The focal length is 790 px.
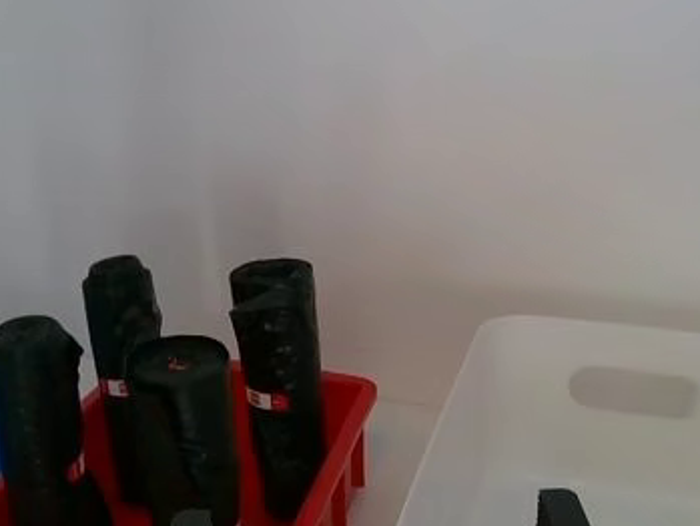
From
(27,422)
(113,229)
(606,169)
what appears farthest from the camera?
(113,229)

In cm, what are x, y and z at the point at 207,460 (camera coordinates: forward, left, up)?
(34.3, 6.2, -8.6)

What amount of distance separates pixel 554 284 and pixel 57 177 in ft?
1.311

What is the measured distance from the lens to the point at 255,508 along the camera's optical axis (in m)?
0.496

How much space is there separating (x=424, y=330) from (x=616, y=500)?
7.20 inches

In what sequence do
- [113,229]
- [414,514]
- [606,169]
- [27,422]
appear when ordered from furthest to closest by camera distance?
1. [113,229]
2. [606,169]
3. [27,422]
4. [414,514]

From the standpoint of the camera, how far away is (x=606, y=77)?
19.57 inches

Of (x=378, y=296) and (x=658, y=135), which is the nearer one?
(x=658, y=135)

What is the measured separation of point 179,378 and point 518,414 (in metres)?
0.256

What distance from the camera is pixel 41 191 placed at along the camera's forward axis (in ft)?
2.135

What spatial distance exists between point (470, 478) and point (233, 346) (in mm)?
247

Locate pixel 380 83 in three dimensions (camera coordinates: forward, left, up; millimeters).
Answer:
(541, -21, 122)

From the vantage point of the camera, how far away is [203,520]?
0.516 ft

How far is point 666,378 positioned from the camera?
18.75 inches

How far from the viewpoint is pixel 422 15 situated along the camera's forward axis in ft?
1.698

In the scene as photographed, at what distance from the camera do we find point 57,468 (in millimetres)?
381

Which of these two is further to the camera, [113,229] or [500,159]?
[113,229]

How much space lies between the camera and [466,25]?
1.680 feet

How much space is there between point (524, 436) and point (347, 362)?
0.166 metres

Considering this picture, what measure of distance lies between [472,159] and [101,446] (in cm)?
30.7

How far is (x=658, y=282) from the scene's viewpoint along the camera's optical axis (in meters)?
0.532

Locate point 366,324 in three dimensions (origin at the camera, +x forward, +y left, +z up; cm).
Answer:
(60.9, -1.3, -4.7)
